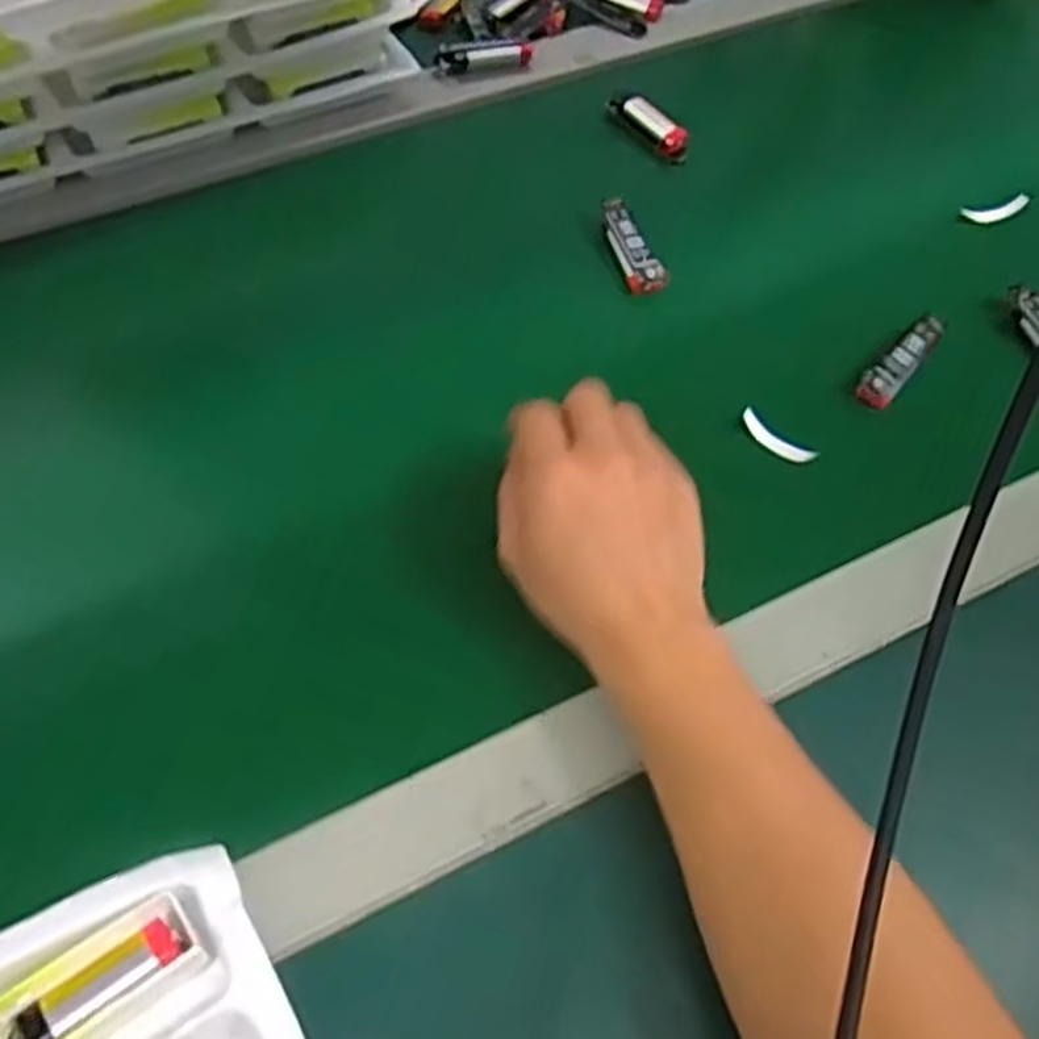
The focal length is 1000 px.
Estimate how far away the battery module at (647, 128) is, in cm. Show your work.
Edges: (611, 99), (684, 157)
True size ≈ 6.1 cm
Apparent size = sqrt((684 - 611)^2 + (157 - 99)^2) = 93 px
Distance = focal length * true size / apparent size = 1000 * 6.1 / 93 = 65.6 cm
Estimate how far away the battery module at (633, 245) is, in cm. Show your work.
Edges: (610, 199), (653, 293)
True size ≈ 6.1 cm
Apparent size = sqrt((653 - 610)^2 + (293 - 199)^2) = 103 px
Distance = focal length * true size / apparent size = 1000 * 6.1 / 103 = 59.2 cm
